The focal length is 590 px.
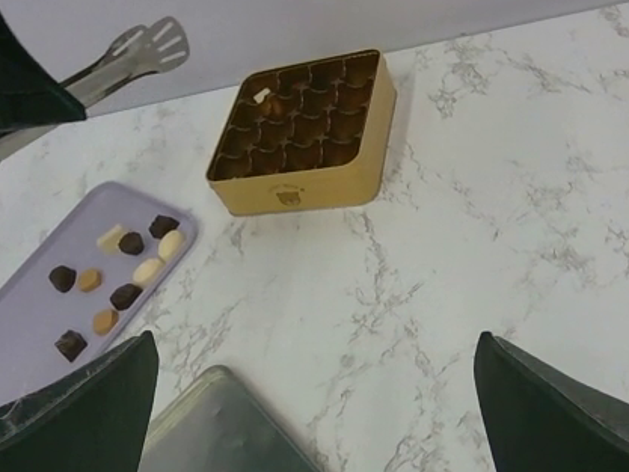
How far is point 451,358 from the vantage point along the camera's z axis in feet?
1.540

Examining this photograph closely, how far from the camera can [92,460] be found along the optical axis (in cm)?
10.6

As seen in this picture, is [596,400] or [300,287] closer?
[596,400]

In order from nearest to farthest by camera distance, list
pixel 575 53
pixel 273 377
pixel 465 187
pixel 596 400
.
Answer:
1. pixel 596 400
2. pixel 273 377
3. pixel 465 187
4. pixel 575 53

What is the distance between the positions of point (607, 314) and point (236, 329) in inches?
12.92

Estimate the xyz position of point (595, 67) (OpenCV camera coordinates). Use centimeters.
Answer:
(28.6, -17.1, 60.2)

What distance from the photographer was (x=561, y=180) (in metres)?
0.534

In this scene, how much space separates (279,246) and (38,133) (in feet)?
0.831

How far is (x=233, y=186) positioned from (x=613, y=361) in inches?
15.50

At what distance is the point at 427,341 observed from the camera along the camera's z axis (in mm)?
487

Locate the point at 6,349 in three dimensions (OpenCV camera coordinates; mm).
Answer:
(-360, 132, 682)

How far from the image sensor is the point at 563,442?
93mm

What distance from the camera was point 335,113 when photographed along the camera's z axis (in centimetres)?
63.4

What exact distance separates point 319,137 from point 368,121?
0.179ft

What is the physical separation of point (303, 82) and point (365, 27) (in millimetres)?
125

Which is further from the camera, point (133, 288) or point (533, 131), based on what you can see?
point (133, 288)

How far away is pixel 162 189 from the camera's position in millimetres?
759

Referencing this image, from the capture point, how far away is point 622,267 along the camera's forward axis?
18.17 inches

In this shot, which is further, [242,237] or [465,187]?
[242,237]

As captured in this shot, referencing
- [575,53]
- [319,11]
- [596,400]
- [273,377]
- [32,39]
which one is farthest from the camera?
[32,39]

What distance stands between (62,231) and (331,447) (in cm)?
50.0

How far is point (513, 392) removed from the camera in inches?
4.63

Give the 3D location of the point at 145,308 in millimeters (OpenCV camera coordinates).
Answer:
(-183, 79, 639)
